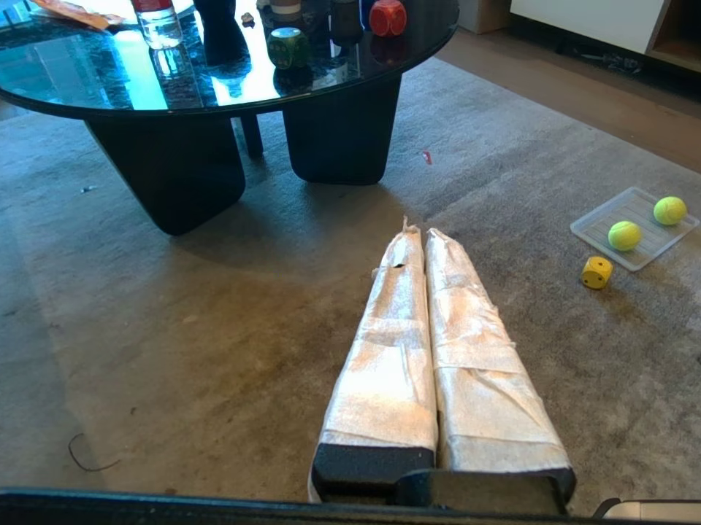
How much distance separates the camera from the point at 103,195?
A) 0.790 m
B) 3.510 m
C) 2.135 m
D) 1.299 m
D)

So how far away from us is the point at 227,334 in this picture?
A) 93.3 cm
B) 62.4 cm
A)

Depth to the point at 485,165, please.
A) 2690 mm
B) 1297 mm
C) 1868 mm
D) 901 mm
B)

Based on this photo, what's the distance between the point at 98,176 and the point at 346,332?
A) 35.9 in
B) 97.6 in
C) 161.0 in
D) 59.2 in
A)

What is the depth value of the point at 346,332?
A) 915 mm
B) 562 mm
A)

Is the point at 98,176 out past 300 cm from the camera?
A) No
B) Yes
A)

